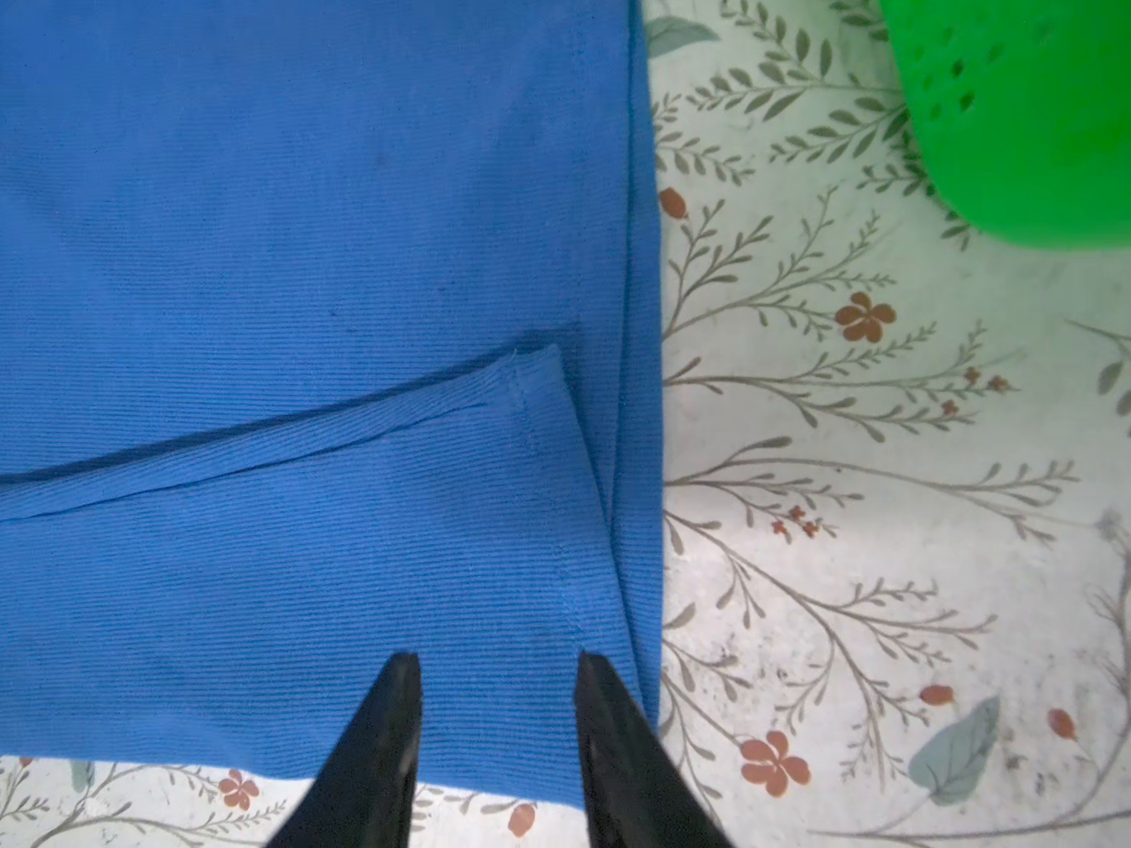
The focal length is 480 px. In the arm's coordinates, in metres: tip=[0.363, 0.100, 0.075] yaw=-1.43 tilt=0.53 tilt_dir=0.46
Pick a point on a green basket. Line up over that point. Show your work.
Green basket: pixel (1042, 80)
Going straight down, the gripper lands at: (526, 586)
Error right in the picture ≈ 0.104 m
Error up in the picture ≈ 0.107 m
Picture right, in the arm's axes = (cos(yaw), sin(yaw)) = (cos(-1.43), sin(-1.43)) = (0.140, -0.990)
Picture up, in the arm's axes = (-sin(yaw), cos(yaw)) = (0.990, 0.140)
Move = error right × picture right + error up × picture up = 0.104 × (0.140, -0.990) + 0.107 × (0.990, 0.140) = (0.120, -0.088) m
Target = tip + move = (0.363, 0.100) + (0.120, -0.088) = (0.483, 0.012) m
Distance to move = √(0.120² + (-0.088)²) = 0.149 m
Lined up before moving (within 0.02 m)? 0.149 ≥ 0.02, so no
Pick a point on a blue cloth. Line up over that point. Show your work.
Blue cloth: pixel (183, 217)
Going straight down, the gripper lands at: (526, 586)
Error right in the picture ≈ -0.119 m
Error up in the picture ≈ 0.116 m
Picture right, in the arm's axes = (cos(yaw), sin(yaw)) = (cos(-1.43), sin(-1.43)) = (0.140, -0.990)
Picture up, in the arm's axes = (-sin(yaw), cos(yaw)) = (0.990, 0.140)
Move = error right × picture right + error up × picture up = -0.119 × (0.140, -0.990) + 0.116 × (0.990, 0.140) = (0.098, 0.134) m
Target = tip + move = (0.363, 0.100) + (0.098, 0.134) = (0.461, 0.234) m
Distance to move = √(0.098² + 0.134²) = 0.166 m
Lined up before moving (within 0.02 m)? 0.166 ≥ 0.02, so no
